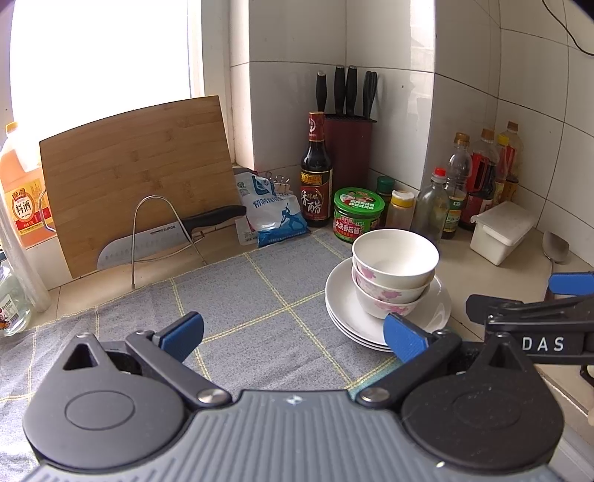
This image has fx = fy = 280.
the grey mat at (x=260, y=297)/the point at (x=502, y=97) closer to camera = grey mat at (x=260, y=297)
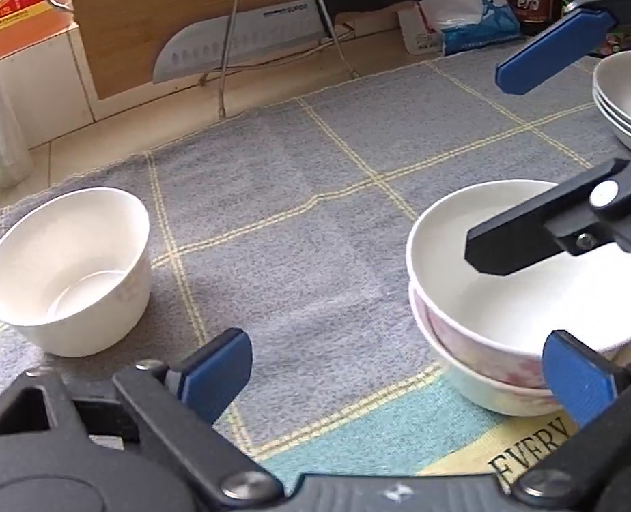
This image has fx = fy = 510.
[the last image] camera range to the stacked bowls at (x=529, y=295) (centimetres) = 26
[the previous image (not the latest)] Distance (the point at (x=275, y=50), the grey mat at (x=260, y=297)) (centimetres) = 49
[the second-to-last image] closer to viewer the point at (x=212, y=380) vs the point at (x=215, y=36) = point at (x=212, y=380)
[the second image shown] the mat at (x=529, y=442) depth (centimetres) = 21
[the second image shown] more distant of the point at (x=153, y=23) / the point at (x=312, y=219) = point at (x=153, y=23)
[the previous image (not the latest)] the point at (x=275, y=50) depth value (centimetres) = 47
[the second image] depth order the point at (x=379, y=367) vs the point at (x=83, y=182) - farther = point at (x=83, y=182)
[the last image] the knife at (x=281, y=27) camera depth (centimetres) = 46
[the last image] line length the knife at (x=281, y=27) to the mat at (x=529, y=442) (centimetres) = 42
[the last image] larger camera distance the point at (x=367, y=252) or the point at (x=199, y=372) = point at (x=367, y=252)
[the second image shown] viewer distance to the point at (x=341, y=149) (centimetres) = 41
